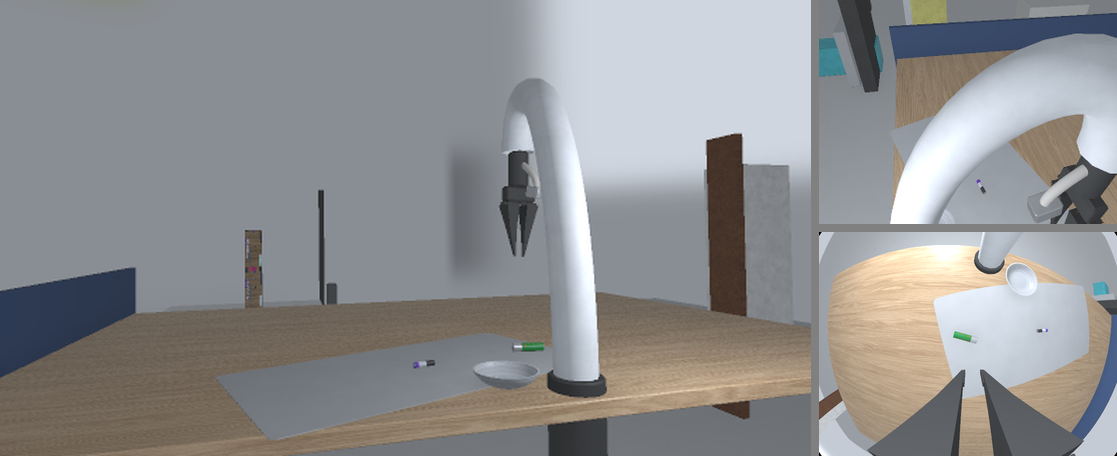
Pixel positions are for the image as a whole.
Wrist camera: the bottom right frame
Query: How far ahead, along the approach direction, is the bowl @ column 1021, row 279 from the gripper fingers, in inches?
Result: 8.2 inches.
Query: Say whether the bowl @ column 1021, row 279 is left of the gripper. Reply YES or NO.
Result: NO.
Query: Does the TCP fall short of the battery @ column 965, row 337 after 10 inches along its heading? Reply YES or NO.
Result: NO.
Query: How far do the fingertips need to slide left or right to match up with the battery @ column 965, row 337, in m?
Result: Left 0.014 metres.
